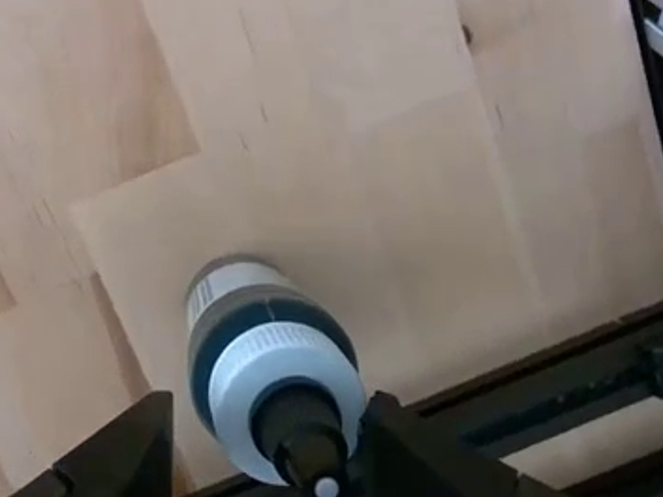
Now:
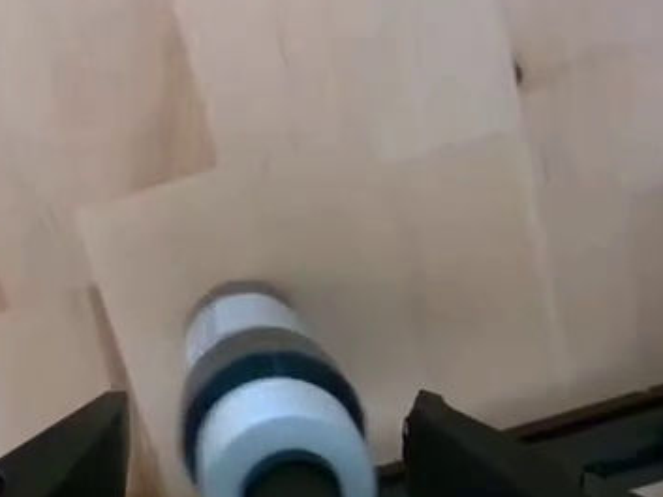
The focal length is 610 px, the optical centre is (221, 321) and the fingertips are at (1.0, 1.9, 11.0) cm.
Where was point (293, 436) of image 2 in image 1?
[288, 365]
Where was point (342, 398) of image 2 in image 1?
[331, 334]
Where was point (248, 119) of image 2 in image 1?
[224, 103]
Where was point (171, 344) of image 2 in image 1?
[174, 320]
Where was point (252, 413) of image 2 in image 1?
[249, 353]
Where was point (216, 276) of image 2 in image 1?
[208, 253]
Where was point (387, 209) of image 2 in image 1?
[359, 174]
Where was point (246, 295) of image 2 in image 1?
[236, 264]
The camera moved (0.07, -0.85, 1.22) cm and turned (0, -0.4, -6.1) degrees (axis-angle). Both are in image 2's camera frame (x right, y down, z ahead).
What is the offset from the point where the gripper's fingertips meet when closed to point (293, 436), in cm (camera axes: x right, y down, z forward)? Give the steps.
Match in image 1: (288, 365)
Lens distortion: small
Corrected for the turn = (288, 365) rotated by (0, 0.4, 6.1) degrees = (287, 372)
Shift in y = 372 - 436 = -64 px
Pixels from centre = 372 - 321 = 51 px
Depth = (focal length * move down - pixels from centre * move ahead) / shift = (610 * (-0.85) - 51 * 1.22) / (-64) = (-518.5 - 62.22) / (-64) = -580.72 / (-64) = 9.1 cm
Right of the camera = (x - centre x) * depth / focal length = (293 - 221) * 9.1 / 610 = 1.1 cm
Down from the camera = (y - centre y) * depth / focal length = (436 - 321) * 9.1 / 610 = 1.7 cm
From the fingertips = (right, down, depth) - fingertips = (1.1, 1.7, 9.1) - (1.0, 1.9, 11.0) = (0.1, -0.2, -1.9) cm
Would closing now pinch that exact spot? yes
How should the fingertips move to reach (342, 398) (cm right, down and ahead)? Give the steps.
Match in image 1: (331, 334)
Lens distortion: small
Corrected for the turn = (331, 334) rotated by (0, 0.4, 6.1) degrees = (333, 346)
Shift in y = 346 - 398 = -52 px
Pixels from centre = 346 - 321 = 25 px
Depth = (focal length * move down - pixels from centre * move ahead) / shift = (610 * (-0.85) - 25 * 1.22) / (-52) = (-518.5 - 30.5) / (-52) = -549 / (-52) = 10.6 cm
Right of the camera = (x - centre x) * depth / focal length = (342 - 221) * 10.6 / 610 = 2.1 cm
Down from the camera = (y - centre y) * depth / focal length = (398 - 321) * 10.6 / 610 = 1.3 cm
From the fingertips = (right, down, depth) - fingertips = (2.1, 1.3, 10.6) - (1.0, 1.9, 11.0) = (1.1, -0.6, -0.4) cm
Would closing now pinch that exact spot? yes
